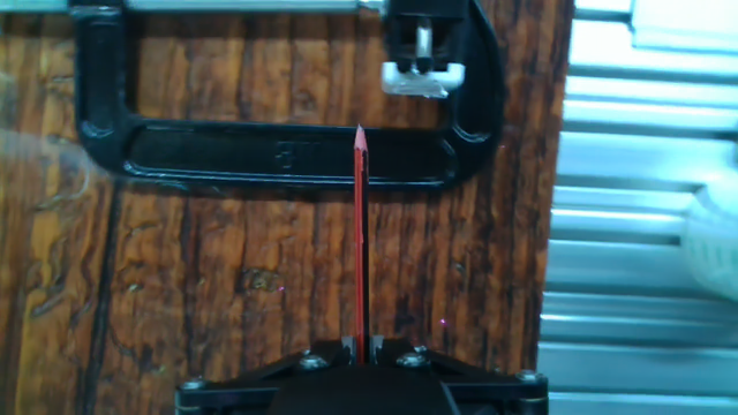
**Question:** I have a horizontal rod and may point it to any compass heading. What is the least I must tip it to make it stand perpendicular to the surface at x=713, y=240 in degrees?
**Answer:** 14 deg.

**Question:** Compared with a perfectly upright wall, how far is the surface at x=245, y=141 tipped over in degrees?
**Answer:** 88 deg.

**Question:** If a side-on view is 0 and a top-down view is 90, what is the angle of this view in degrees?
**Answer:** 84 deg.

